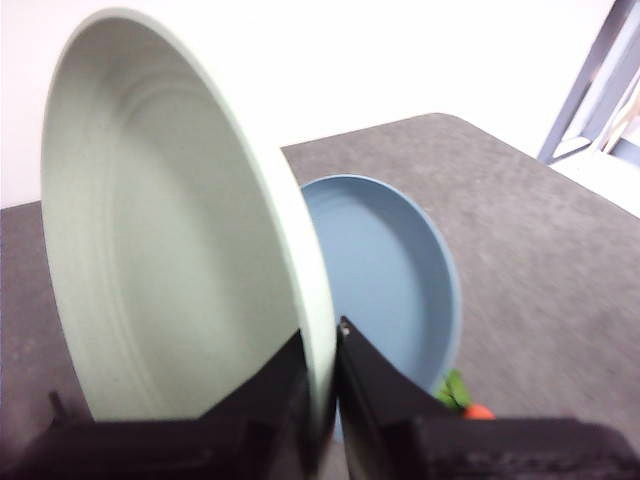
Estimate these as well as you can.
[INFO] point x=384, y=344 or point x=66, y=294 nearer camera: point x=66, y=294
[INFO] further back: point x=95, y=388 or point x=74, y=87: point x=95, y=388
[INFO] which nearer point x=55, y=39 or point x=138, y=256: point x=138, y=256
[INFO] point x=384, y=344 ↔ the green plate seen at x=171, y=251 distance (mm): 203
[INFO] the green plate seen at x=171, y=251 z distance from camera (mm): 193
